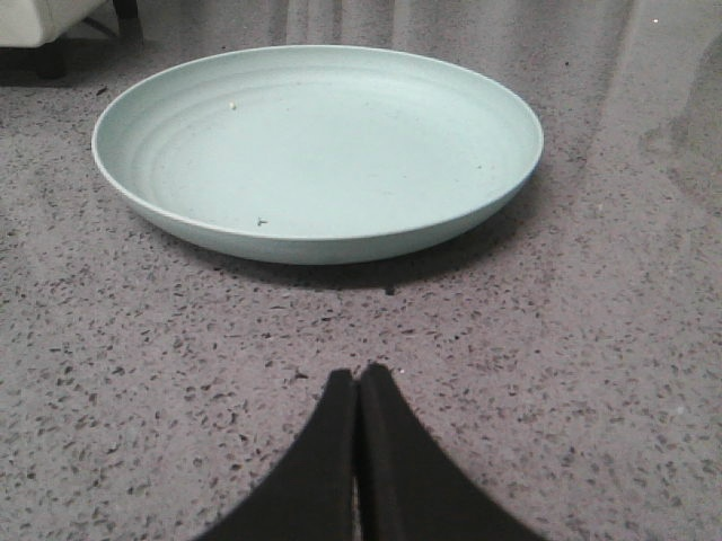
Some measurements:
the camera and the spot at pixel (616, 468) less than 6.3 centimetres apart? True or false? false
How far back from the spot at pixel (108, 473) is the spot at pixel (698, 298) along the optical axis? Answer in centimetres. 6.1
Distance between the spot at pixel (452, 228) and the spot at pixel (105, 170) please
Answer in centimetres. 13.4
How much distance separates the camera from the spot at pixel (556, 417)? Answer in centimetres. 16.2
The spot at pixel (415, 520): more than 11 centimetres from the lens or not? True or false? false
